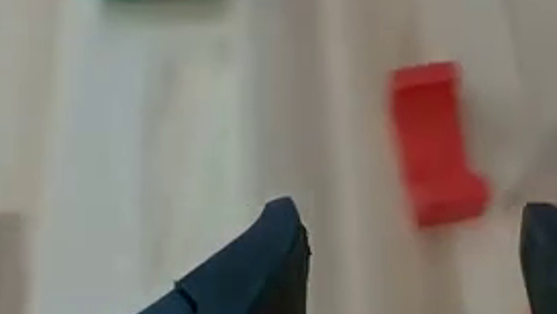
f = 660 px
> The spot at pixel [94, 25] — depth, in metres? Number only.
0.328
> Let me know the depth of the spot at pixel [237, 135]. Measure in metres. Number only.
0.297
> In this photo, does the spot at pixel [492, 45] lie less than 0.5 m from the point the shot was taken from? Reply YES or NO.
YES
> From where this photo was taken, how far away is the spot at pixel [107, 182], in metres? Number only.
0.296
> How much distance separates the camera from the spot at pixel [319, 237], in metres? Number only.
0.276
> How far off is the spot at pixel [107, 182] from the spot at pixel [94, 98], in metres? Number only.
0.042
